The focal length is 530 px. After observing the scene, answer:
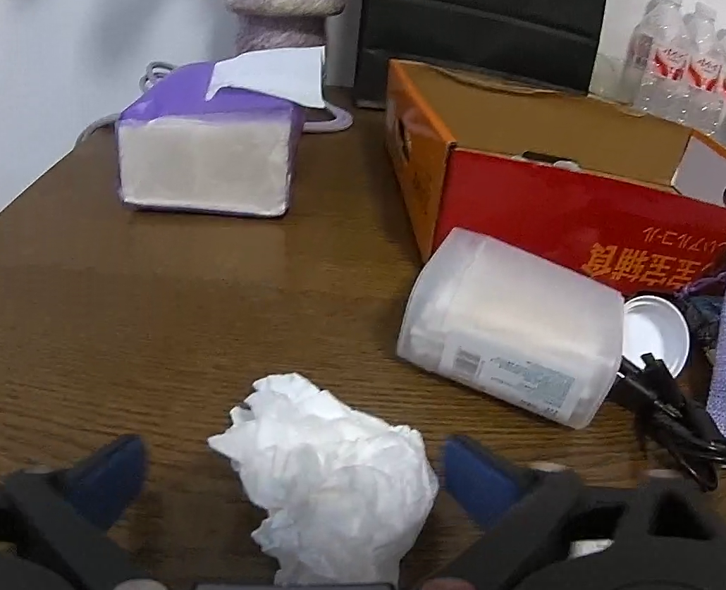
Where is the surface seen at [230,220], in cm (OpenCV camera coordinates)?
(-7.7, -4.4, 30.1)

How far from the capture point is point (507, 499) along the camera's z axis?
10.4 cm

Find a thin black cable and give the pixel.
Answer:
[673,419]

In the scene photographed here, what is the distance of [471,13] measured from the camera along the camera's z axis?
0.489m

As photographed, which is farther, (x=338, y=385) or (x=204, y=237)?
(x=204, y=237)

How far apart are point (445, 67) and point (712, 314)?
378mm

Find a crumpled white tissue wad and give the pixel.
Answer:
(335, 489)

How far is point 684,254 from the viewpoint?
269mm

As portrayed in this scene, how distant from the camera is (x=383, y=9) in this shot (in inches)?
19.10

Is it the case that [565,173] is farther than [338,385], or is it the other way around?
[565,173]

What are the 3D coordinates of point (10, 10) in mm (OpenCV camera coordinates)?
(-486, -419, 546)

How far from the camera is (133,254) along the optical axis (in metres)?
0.261

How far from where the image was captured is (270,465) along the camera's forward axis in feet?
0.424

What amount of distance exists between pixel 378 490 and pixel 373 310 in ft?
0.423

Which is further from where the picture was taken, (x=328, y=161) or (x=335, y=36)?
(x=335, y=36)

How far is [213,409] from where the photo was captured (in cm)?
18.6

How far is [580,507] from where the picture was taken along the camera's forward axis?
0.085 metres

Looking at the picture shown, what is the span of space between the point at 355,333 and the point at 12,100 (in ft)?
2.371

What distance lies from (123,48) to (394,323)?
599 mm

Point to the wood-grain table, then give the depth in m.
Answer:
(30, 330), 0.203 m

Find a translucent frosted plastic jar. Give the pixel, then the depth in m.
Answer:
(511, 334), 0.189 m
